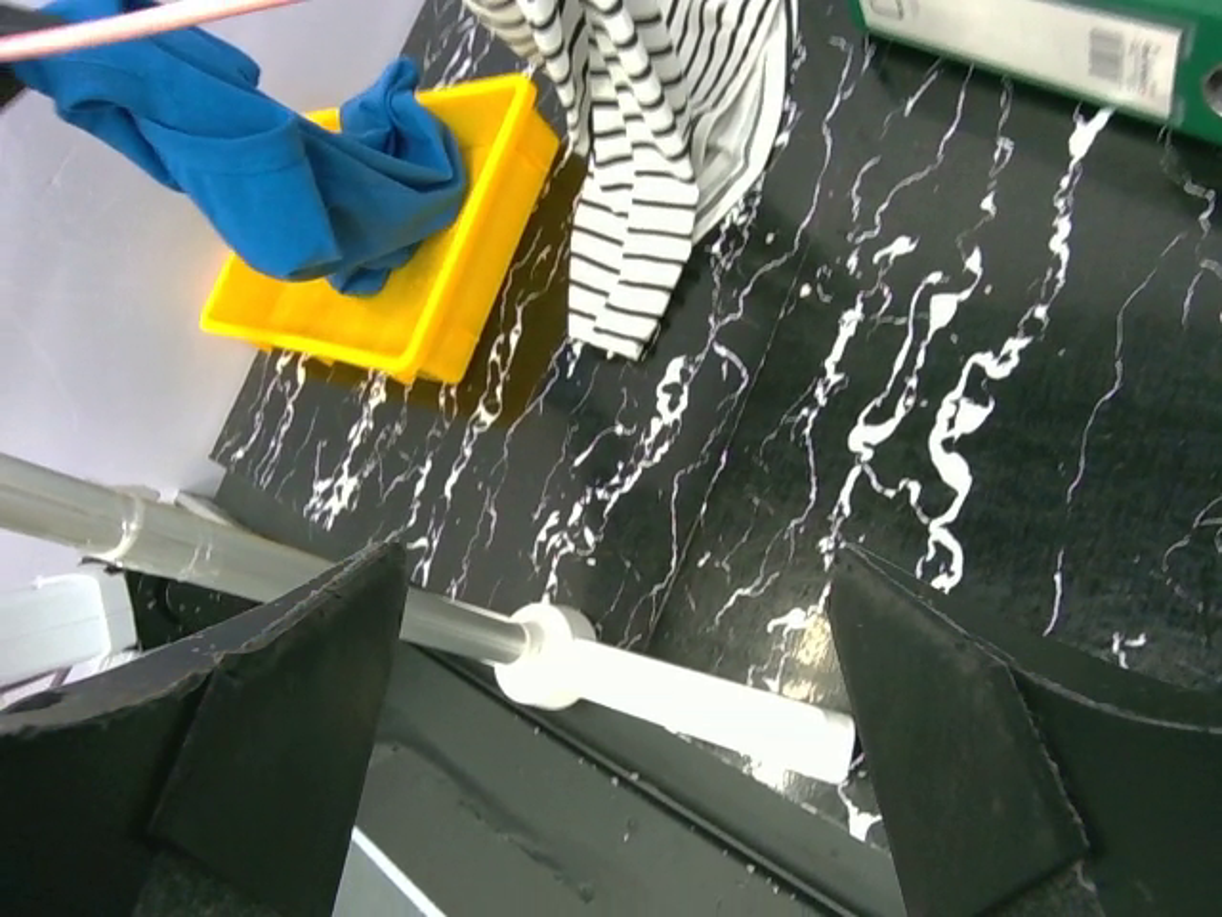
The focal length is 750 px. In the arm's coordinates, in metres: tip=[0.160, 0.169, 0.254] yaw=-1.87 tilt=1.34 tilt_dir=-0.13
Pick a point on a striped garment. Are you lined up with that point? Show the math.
Striped garment: at (669, 85)
Where the gripper would land if lowered straight down: (926, 690)
Gap right in the picture ≈ -0.066 m
Gap up in the picture ≈ 0.336 m
Picture right, in the arm's axes = (cos(yaw), sin(yaw)) = (cos(-1.87), sin(-1.87)) = (-0.295, -0.956)
Picture up, in the arm's axes = (-sin(yaw), cos(yaw)) = (0.956, -0.295)
Move = gap right · picture right + gap up · picture up = -0.066 · (-0.295, -0.956) + 0.336 · (0.956, -0.295) = (0.341, -0.036) m
Target = tip + move = (0.160, 0.169) + (0.341, -0.036) = (0.501, 0.133) m
Length of the move = √(0.341² + (-0.036)²) = 0.343 m
Lined up (within 0.02 m)? 0.343 ≥ 0.02, so no
